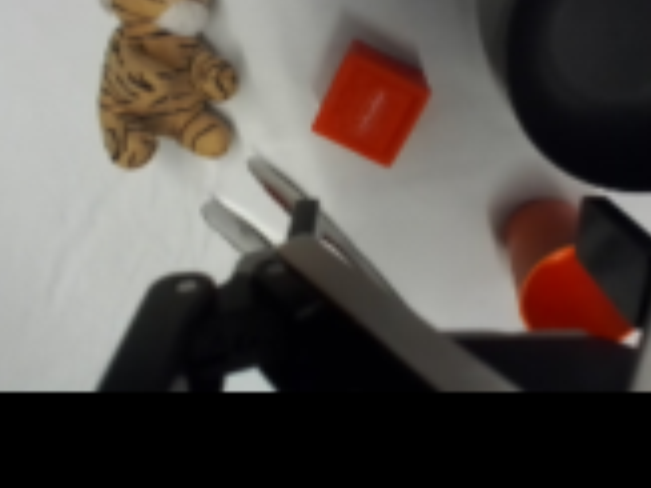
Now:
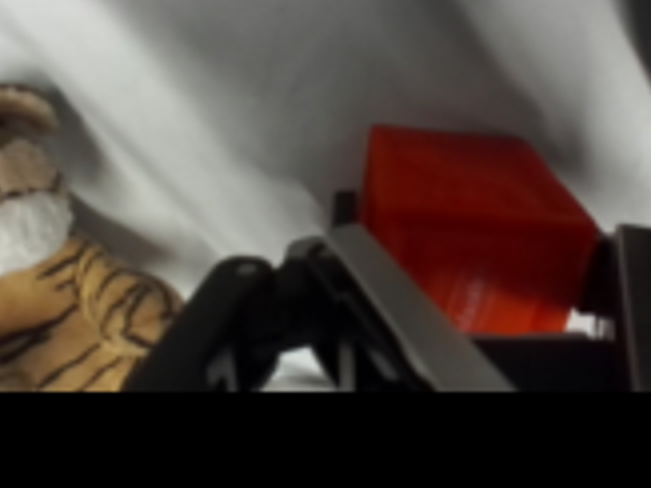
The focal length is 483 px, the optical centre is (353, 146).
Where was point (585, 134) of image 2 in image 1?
[450, 75]
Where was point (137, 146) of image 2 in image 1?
[238, 7]
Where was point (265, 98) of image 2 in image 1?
[308, 5]
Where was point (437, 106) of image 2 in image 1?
[386, 37]
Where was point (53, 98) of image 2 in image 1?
out of view
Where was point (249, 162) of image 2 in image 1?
[288, 34]
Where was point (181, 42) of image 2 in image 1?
out of view
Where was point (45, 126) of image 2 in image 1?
out of view
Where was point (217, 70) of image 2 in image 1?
out of view
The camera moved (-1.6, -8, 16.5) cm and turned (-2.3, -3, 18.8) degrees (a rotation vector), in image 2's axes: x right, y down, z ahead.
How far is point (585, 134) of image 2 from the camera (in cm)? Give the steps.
Match in image 1: (450, 75)
Lens distortion: small
Without the rotation = (450, 75) rotated by (2.3, 3, -18.8) degrees = (445, 22)
Parallax in x = 445 - 585 = -140 px
Pixels from centre = 445 - 353 = 92 px
Depth = (focal length * move right - pixels from centre * move ahead) / parallax = (483 * (-1.6) - 92 * 16.5) / (-140) = (-772.8 - 1518) / (-140) = -2290.8 / (-140) = 16.4 cm
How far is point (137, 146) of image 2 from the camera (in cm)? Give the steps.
Match in image 1: (238, 7)
Lens distortion: small
Without the rotation = (238, 7) rotated by (2.3, 3, -18.8) degrees = (221, 29)
Parallax in y = 29 - 146 = -117 px
Pixels from centre = 29 - 146 = -117 px
Depth = (focal length * move down - pixels from centre * move ahead) / parallax = (483 * (-8) - (-117) * 16.5) / (-117) = (-3864 - (-1930.5)) / (-117) = -1933.5 / (-117) = 16.5 cm
